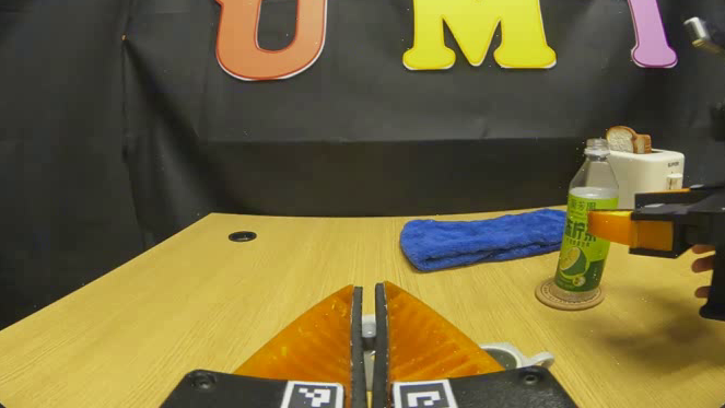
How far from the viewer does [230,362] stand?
282mm

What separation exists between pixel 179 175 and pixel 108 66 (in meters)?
0.380

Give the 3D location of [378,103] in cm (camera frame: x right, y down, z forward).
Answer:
(3.4, -23.5, 69.2)

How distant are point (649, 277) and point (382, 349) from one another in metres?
0.471

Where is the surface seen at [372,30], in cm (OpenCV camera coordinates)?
(2.1, -41.9, 66.2)

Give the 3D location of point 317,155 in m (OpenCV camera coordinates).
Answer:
(-0.095, -0.114, 0.729)

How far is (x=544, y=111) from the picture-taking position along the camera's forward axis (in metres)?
0.653

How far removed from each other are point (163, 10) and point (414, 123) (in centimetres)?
72.6

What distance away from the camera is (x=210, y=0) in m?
0.679

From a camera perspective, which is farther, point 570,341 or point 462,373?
point 570,341

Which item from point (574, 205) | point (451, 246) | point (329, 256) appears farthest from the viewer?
point (329, 256)

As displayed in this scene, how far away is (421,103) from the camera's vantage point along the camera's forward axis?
26.91 inches

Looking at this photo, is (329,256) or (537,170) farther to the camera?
(537,170)

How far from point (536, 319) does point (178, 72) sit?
893mm

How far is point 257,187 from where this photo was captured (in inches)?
30.20

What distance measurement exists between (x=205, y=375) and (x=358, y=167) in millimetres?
668

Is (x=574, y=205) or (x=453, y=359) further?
(x=574, y=205)

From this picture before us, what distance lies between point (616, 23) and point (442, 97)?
1.645ft

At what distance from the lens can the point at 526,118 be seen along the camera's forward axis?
0.662 meters

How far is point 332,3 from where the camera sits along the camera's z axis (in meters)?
0.658

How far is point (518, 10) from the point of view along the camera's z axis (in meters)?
0.604

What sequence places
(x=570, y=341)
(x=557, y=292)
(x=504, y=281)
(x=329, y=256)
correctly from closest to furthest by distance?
(x=570, y=341)
(x=557, y=292)
(x=504, y=281)
(x=329, y=256)

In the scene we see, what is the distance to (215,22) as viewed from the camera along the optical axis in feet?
2.279
